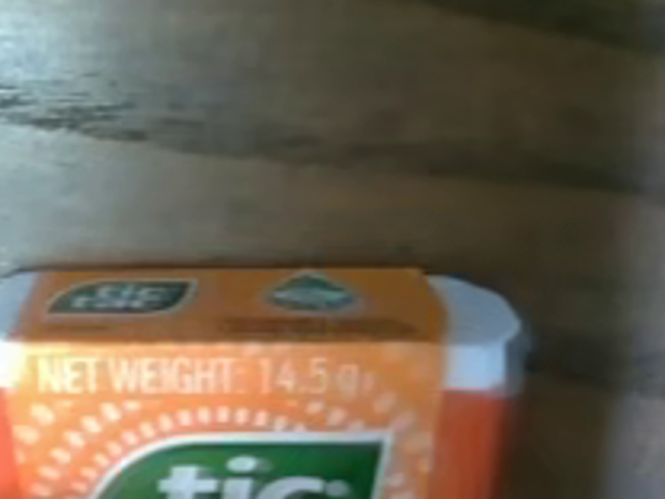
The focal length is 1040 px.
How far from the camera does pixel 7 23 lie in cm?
7.5

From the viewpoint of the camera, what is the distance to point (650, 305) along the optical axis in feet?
0.283

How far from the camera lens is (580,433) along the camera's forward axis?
89mm

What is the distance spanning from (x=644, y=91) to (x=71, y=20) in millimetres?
43

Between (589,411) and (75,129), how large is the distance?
1.88 inches

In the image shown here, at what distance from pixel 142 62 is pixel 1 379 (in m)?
0.026

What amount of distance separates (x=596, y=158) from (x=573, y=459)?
2.5 cm

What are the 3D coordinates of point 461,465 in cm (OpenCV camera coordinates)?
(0.8, 1.4, 6.9)

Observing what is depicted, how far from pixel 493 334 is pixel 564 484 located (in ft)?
0.083

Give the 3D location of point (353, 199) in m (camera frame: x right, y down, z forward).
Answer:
(0.001, -0.004, 0.081)

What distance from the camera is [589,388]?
0.288 ft

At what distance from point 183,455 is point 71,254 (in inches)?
0.85

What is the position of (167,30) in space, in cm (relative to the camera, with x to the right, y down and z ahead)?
(-1.2, -1.6, 7.6)

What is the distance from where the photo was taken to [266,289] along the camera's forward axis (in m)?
0.077

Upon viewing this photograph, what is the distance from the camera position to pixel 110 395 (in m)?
0.065

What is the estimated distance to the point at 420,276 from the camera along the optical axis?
0.269 ft

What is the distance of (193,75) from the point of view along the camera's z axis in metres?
0.077

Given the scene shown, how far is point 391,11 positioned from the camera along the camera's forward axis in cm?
7.8
